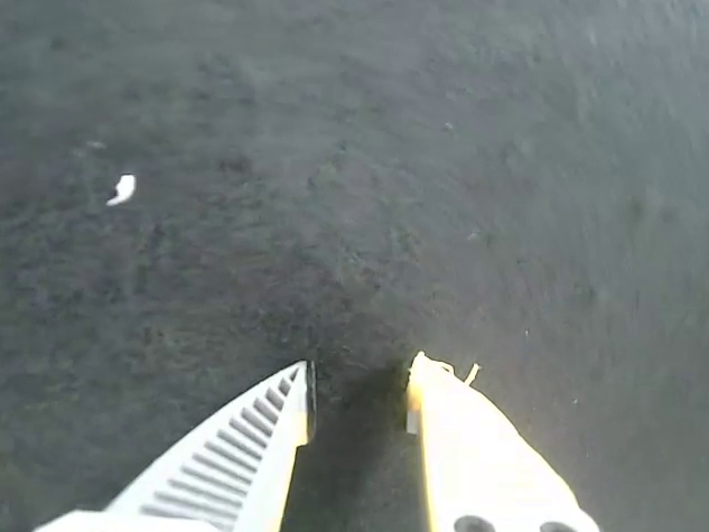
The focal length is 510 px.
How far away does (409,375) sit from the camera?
0.429 feet

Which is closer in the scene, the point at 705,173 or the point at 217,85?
the point at 217,85

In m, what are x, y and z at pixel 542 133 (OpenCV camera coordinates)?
(0.053, -0.037, 0.144)

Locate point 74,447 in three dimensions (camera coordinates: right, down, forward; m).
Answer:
(-0.052, 0.034, 0.094)

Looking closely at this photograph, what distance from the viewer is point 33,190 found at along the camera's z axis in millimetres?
86

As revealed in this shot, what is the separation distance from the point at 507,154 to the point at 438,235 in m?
0.031

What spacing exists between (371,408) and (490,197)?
0.063m

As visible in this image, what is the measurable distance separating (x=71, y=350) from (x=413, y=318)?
7.6 centimetres

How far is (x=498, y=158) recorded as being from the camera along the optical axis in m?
0.137

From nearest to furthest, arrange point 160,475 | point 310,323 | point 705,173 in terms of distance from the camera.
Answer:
point 160,475 → point 310,323 → point 705,173

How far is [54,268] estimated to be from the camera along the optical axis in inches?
3.50

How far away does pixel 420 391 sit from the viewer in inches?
4.31

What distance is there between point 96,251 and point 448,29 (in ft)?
0.310

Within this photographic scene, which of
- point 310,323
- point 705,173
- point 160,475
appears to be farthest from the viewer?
point 705,173

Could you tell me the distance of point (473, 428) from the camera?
9.5cm

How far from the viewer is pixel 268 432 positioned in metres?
0.091

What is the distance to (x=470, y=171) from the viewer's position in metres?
0.133

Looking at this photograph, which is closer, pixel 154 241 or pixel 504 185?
pixel 154 241

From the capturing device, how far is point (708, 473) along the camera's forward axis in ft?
0.697

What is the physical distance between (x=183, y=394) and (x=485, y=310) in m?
0.082

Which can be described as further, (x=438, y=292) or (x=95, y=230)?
(x=438, y=292)

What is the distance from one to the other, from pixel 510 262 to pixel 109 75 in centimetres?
10.8

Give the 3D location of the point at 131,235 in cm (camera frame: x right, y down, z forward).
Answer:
(-4.2, -0.6, 9.4)
